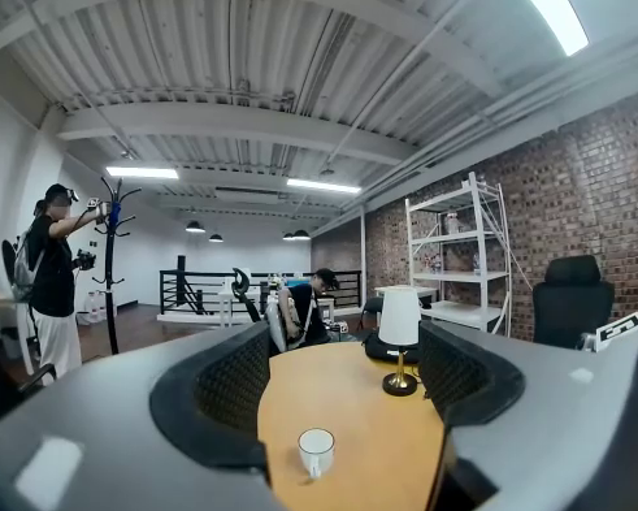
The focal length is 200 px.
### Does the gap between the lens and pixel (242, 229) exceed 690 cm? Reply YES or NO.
NO

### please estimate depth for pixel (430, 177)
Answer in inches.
99.3 in

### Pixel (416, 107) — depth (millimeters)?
1706 mm

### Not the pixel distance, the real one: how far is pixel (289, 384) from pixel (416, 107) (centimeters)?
271.6 cm

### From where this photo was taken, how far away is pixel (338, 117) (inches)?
80.8 in

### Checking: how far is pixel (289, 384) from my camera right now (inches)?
28.2 in

